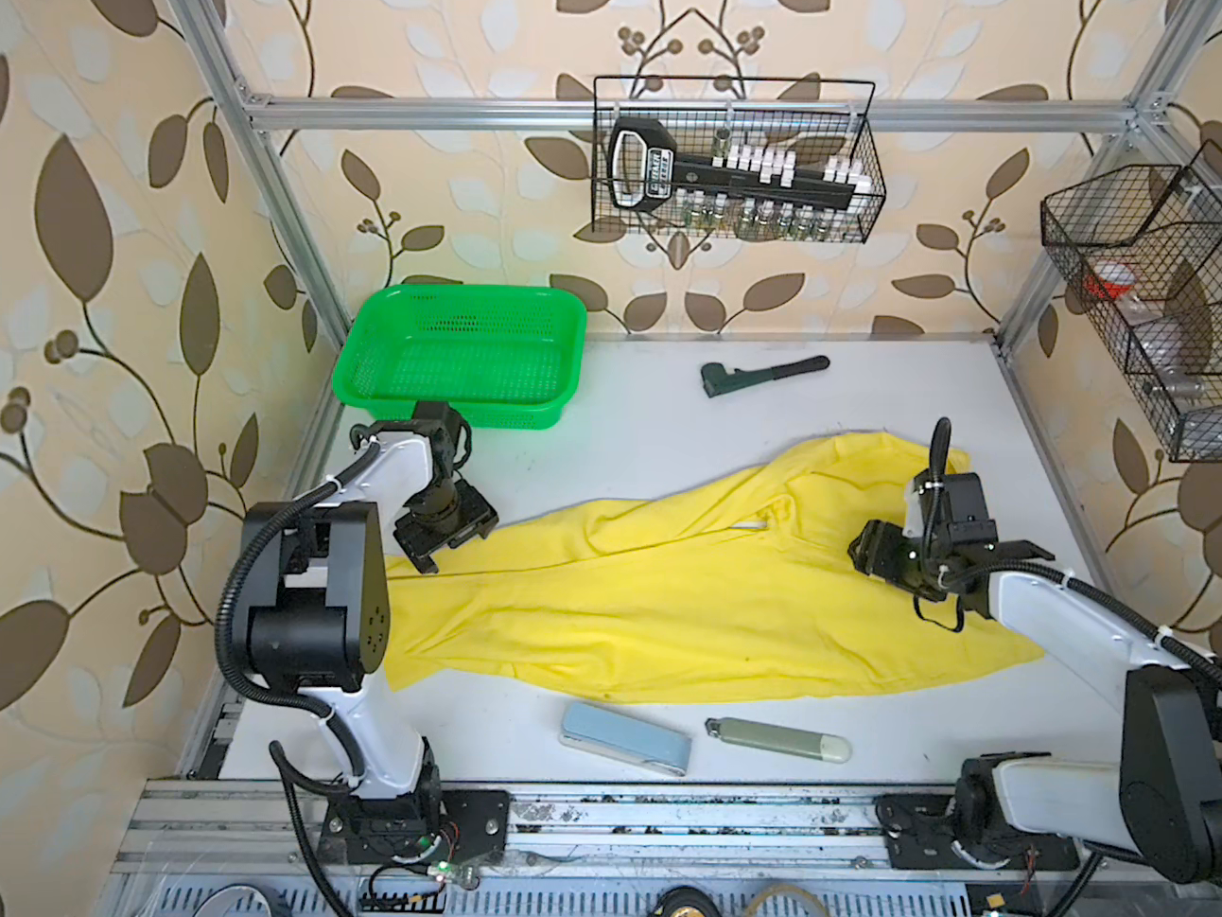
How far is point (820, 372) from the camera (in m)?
1.18
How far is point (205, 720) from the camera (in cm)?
88.1
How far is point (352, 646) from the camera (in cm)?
49.0
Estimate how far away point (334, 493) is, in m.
0.55
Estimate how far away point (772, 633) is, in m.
0.89
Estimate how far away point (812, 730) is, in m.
0.83
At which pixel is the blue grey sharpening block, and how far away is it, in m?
(590, 727), 0.785 m
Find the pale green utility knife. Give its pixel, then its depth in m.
(789, 741), 0.811 m
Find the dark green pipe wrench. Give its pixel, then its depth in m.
(716, 379), 1.156 m
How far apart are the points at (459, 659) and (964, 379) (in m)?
0.92
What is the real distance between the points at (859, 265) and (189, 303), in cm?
96.8
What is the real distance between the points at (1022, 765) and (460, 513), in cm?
63.2
